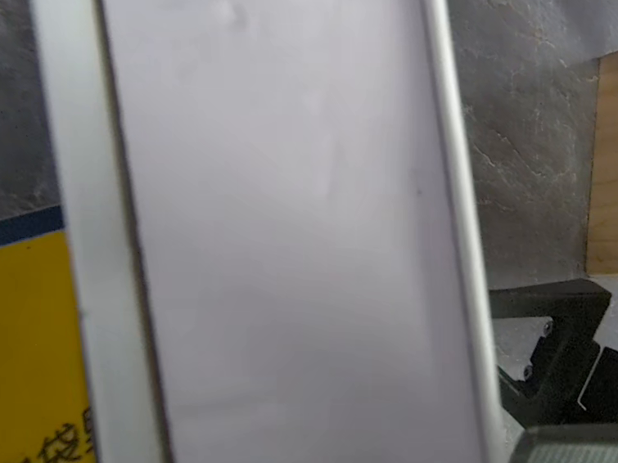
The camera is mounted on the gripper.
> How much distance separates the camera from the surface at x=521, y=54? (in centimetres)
36.9 cm
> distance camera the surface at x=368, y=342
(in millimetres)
65 mm
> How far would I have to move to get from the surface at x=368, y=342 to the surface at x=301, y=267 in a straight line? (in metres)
0.011 m
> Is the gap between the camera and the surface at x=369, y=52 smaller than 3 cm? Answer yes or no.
no
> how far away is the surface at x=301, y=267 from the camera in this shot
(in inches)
2.6 in
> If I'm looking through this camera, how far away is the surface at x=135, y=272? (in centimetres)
6.9 cm
